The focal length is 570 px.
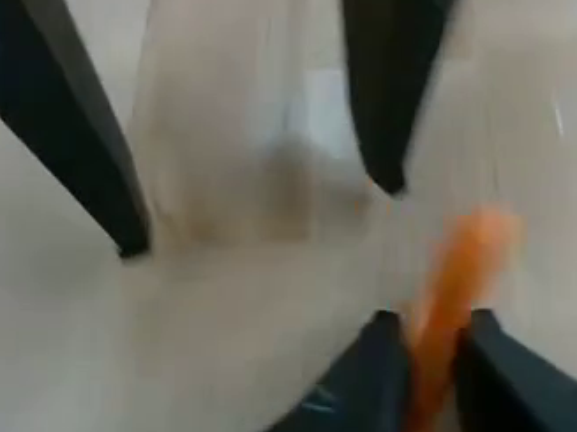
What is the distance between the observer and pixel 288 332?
0.09 meters

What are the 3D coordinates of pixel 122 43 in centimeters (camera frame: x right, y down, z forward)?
(-3.4, -3.6, 13.1)

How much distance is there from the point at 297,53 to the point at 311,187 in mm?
32

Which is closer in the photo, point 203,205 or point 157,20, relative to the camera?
point 203,205

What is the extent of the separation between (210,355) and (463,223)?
0.151 ft

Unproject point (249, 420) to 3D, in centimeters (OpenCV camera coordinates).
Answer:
(-0.5, 3.0, 8.5)

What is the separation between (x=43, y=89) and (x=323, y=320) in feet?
0.17

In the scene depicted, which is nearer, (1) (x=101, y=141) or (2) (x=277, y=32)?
(1) (x=101, y=141)

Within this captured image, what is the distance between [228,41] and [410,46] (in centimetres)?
4.7

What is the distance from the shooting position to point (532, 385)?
0.07 metres

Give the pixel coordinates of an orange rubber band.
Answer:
[461, 268]

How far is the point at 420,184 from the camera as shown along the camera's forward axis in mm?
102

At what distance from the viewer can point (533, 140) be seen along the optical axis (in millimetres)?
100

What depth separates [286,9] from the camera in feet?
0.42

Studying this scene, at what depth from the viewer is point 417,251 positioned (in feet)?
0.30

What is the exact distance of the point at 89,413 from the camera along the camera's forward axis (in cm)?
9.1

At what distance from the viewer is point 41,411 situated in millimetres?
93

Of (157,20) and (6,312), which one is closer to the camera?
(6,312)
